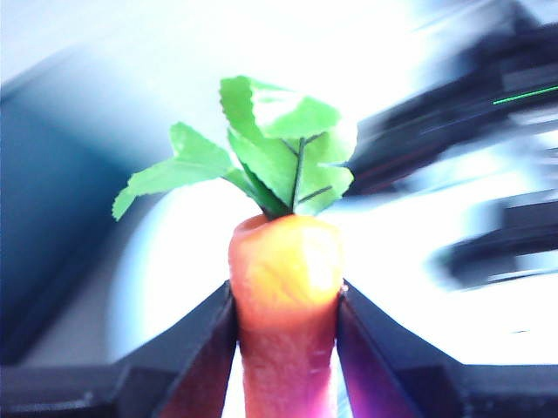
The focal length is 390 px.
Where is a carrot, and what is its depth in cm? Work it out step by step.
Position in the image: (285, 263)
Edges: (238, 316), (335, 316)
Apparent size = 335 - 238 = 97 px
True size ≈ 2.8 cm
Depth = focal length · true size / apparent size = 390 · 2.8 / 97 = 11.3 cm
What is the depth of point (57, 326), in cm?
30.6
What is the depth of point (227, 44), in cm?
56.4
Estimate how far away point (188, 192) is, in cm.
42.4
